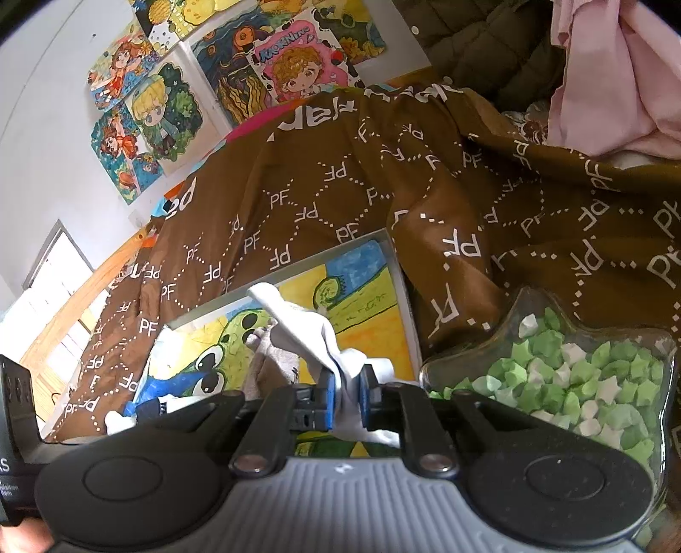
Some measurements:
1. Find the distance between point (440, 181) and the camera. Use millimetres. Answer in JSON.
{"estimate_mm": 264}
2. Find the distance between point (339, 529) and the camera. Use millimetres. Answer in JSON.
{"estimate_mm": 39}
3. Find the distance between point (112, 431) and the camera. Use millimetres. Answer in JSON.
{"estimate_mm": 258}
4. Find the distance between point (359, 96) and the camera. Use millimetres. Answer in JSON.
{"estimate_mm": 470}
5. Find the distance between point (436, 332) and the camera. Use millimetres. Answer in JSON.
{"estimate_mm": 201}
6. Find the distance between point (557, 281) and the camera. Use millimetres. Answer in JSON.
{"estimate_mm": 194}
